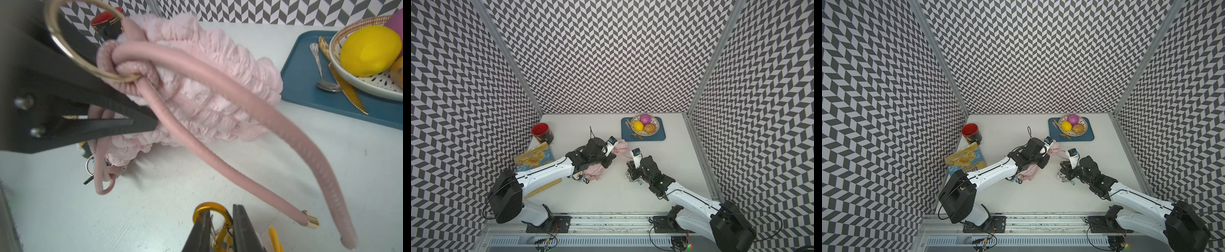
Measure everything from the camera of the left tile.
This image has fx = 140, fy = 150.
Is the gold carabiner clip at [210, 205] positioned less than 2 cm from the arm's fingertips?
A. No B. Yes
B. Yes
